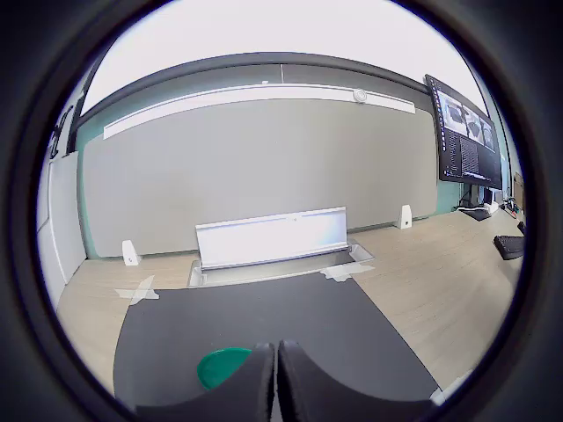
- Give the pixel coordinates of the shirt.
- no shirt in view
